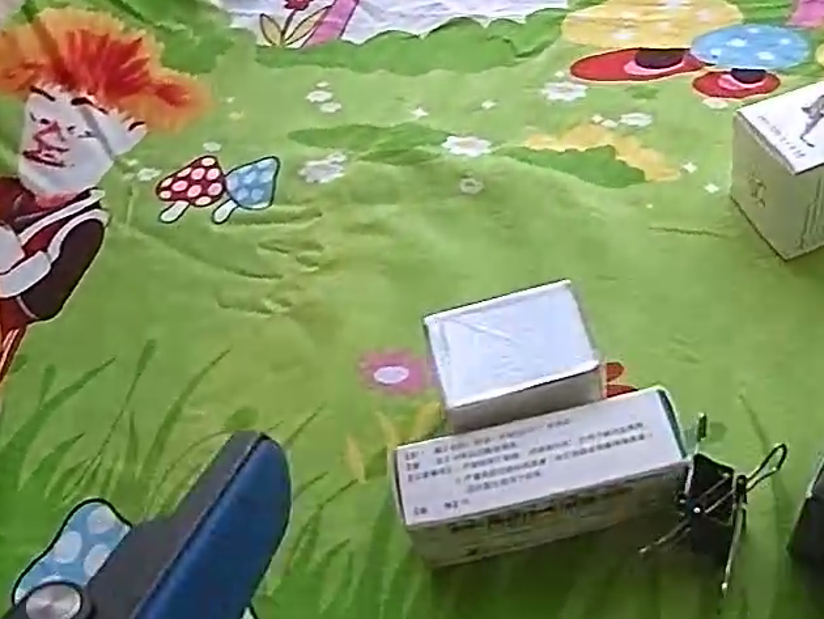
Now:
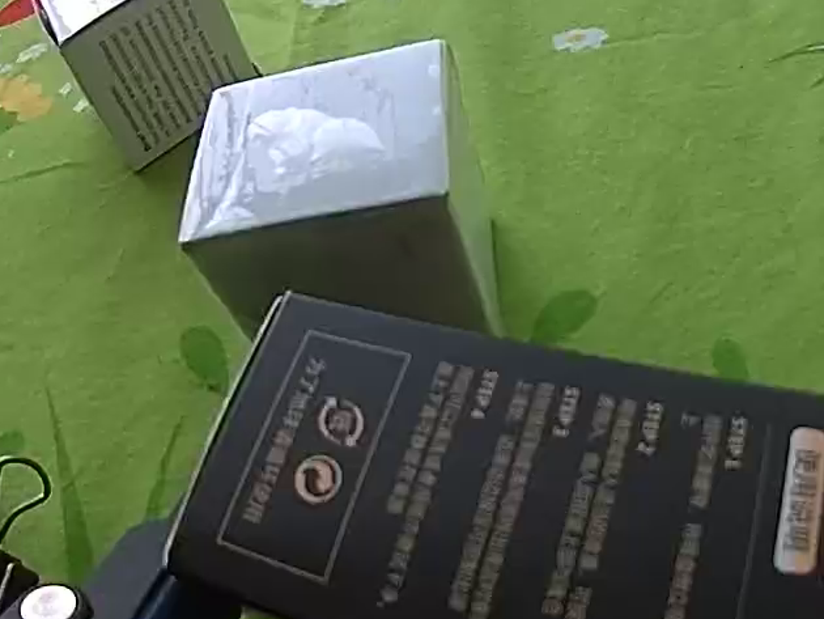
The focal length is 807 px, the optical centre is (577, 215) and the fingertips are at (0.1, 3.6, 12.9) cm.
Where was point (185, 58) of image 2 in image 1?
out of view
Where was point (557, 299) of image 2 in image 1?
out of view
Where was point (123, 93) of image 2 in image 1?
[810, 212]
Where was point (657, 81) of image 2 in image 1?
out of view
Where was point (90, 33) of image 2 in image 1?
[816, 171]
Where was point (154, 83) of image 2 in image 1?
out of view
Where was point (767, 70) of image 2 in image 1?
out of view
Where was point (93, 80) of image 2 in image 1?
[792, 196]
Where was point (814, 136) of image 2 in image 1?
out of view
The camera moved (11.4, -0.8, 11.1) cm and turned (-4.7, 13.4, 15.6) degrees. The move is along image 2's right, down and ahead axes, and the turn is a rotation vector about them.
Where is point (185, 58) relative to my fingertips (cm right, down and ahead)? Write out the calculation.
Match in image 1: out of view, so can't triangulate
Depth by eye ≈ 17.0 cm
Right of the camera ≈ -9.2 cm
Down from the camera ≈ -3.7 cm
Offset = (right, down, depth) − fingertips = (-9.2, -3.7, 17.0) − (0.1, 3.6, 12.9) = (-9.3, -7.3, 4.1) cm
Would the fingertips close on that exact spot? no
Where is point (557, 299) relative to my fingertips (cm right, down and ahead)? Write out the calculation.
Match in image 1: out of view, so can't triangulate
Depth by eye ≈ 14.3 cm
Right of the camera = (x − centre x) × depth / focal length = (557 − 577) × 14.3 / 807 = -0.4 cm
Down from the camera = (y − centre y) × depth / focal length = (299 − 215) × 14.3 / 807 = 1.5 cm
Offset = (right, down, depth) − fingertips = (-0.4, 1.5, 14.3) − (0.1, 3.6, 12.9) = (-0.5, -2.1, 1.4) cm
Would the fingertips close on that exact spot? no
